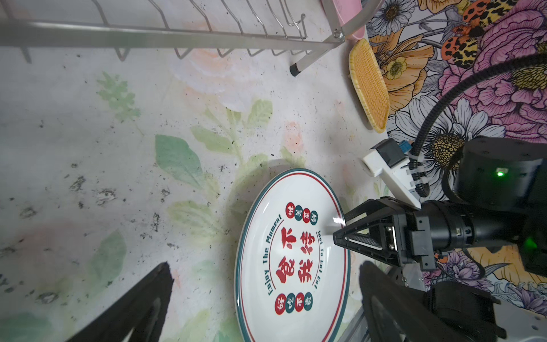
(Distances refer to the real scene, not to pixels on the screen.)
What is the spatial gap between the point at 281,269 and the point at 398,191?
171mm

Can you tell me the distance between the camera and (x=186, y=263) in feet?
0.52

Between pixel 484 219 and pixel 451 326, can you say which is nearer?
pixel 484 219

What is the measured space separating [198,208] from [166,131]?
68 mm

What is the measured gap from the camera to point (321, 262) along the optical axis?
10.52 inches

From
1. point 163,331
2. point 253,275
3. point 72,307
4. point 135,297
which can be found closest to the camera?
point 135,297

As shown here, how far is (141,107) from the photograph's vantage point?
153 mm

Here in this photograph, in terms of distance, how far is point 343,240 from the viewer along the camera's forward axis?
25.8 cm

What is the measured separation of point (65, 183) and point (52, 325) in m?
0.07

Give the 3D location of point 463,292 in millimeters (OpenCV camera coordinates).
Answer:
(314, 191, 307)

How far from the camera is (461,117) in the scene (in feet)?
1.72

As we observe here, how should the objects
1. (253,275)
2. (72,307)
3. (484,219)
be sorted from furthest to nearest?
(484,219) > (253,275) > (72,307)

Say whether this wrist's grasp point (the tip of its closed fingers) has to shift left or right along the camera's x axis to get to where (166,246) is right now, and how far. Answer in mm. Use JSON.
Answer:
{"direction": "left", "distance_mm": 78}

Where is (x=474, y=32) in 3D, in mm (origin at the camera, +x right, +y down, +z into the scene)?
(535, -317, 493)

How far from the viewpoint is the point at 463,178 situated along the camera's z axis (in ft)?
0.72

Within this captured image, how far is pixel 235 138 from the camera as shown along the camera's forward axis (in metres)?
0.21

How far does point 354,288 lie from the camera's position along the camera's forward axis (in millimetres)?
325

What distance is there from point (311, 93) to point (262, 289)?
0.28 meters

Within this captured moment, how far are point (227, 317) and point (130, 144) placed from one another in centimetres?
16.2

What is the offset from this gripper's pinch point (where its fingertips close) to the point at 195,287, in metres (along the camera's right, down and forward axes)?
(-0.059, 0.045, 0.066)

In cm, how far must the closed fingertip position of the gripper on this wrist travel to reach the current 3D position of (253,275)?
10.8

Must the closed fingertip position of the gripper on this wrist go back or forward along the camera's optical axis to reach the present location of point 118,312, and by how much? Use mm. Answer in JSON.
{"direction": "back", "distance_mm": 29}

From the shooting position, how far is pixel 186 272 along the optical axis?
157mm

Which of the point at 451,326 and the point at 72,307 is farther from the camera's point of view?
the point at 451,326

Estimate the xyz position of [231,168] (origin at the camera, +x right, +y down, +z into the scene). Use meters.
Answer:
(-0.037, 0.004, 0.200)

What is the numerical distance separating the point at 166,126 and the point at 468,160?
312 mm

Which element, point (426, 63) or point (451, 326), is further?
point (426, 63)
